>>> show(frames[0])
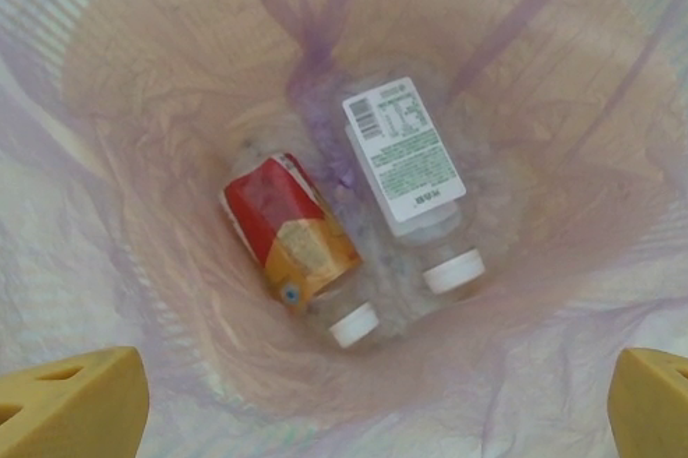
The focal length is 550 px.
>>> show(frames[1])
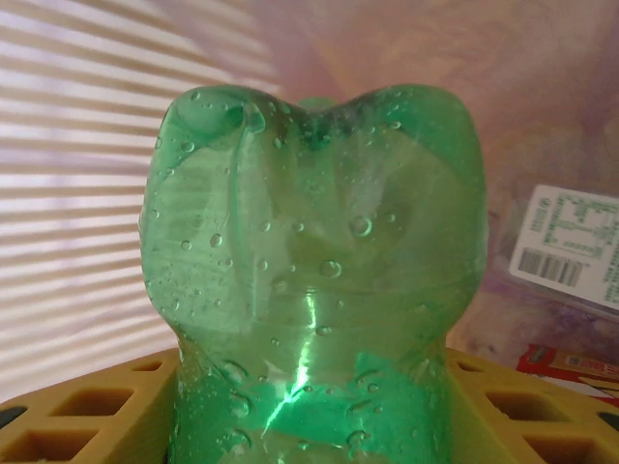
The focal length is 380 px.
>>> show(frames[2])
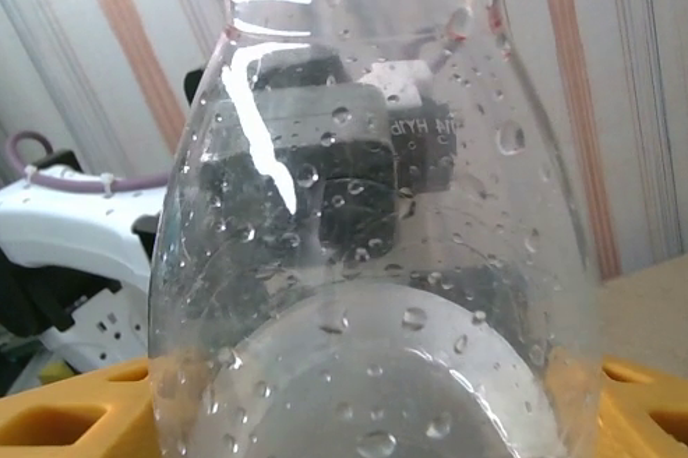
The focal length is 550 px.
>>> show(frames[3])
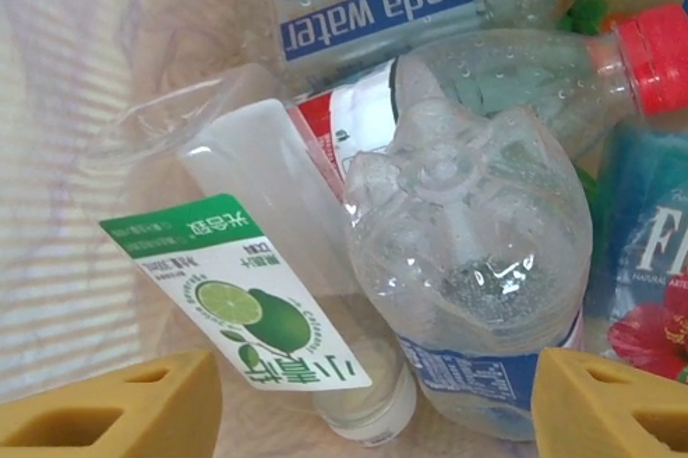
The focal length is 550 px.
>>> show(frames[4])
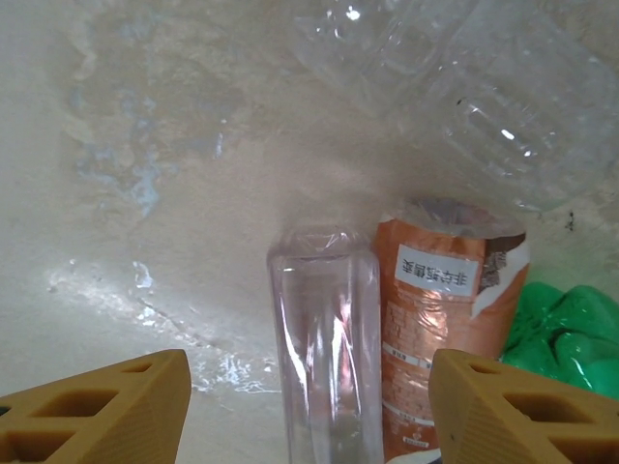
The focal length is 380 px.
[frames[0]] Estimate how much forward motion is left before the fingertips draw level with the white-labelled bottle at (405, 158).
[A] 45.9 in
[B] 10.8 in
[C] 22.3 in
[B]
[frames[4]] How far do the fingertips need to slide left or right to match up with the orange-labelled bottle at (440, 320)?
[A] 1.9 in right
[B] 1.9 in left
[A]
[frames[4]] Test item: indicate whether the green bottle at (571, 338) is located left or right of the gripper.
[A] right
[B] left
[A]
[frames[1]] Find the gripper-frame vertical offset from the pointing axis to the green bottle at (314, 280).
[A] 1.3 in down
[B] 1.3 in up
[B]
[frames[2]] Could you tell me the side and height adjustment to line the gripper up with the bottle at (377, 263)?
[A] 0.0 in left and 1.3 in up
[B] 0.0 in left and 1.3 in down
[A]
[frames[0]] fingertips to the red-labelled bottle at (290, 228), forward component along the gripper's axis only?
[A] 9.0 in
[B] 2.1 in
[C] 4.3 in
[A]
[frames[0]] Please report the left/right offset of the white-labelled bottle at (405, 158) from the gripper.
0.7 in right
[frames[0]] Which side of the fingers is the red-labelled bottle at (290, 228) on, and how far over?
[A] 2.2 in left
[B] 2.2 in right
[A]
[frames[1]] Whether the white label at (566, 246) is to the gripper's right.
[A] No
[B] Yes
[B]
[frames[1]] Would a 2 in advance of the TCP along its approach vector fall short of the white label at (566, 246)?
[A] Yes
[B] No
[A]
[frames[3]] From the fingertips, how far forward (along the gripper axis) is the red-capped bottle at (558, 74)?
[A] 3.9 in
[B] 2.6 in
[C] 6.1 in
[A]
